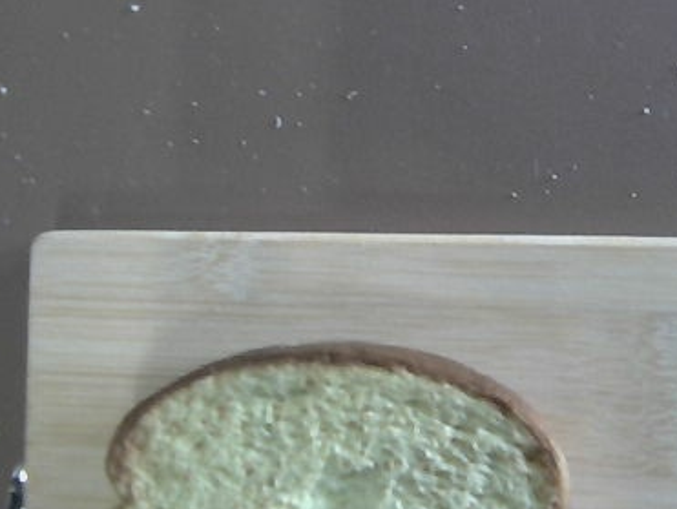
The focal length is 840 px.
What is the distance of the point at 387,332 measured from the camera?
0.689 feet

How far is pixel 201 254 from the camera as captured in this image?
217 millimetres

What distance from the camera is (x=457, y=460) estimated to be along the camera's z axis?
0.190 meters

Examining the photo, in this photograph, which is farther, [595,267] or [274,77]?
[274,77]

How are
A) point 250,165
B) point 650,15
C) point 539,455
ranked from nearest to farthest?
1. point 539,455
2. point 650,15
3. point 250,165

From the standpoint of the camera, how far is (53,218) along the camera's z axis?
24.2cm

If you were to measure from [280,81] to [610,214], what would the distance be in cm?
9.5

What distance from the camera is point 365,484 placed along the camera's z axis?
0.634 feet

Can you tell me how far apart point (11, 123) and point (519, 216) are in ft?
0.470

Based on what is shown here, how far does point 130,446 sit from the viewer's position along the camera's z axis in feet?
0.660

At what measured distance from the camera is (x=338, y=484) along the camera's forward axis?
0.637 feet

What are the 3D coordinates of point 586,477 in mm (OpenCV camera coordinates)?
(60, 53, 203)

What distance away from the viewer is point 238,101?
0.230 metres

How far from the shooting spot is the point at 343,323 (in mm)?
212

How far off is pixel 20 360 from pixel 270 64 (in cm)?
10.8

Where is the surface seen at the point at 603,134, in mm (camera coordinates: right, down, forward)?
(68, -31, 212)

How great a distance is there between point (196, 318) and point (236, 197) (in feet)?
0.114

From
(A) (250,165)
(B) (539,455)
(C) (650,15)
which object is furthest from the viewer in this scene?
(A) (250,165)

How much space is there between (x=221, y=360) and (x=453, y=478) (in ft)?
0.199

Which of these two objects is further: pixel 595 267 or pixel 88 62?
pixel 88 62

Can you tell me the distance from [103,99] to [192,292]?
63mm

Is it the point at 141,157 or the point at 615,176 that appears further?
the point at 141,157

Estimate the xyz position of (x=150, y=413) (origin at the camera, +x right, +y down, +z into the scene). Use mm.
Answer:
(-42, 36, 200)
